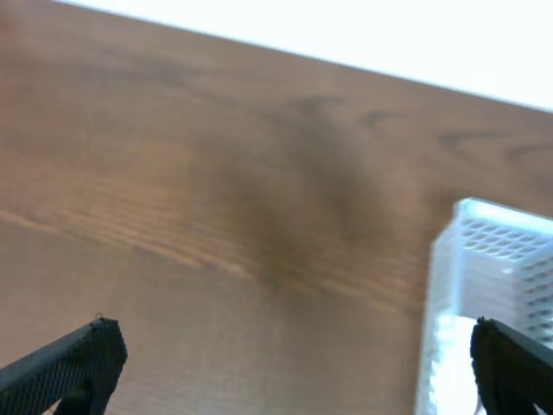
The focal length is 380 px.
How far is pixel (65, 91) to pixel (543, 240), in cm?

Approximately 60 cm.

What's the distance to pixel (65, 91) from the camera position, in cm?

50 cm.

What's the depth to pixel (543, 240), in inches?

15 in, roughly.

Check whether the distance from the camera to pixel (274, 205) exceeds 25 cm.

yes

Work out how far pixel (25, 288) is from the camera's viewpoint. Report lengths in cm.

Estimated at 39 cm.

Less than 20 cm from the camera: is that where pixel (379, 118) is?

no

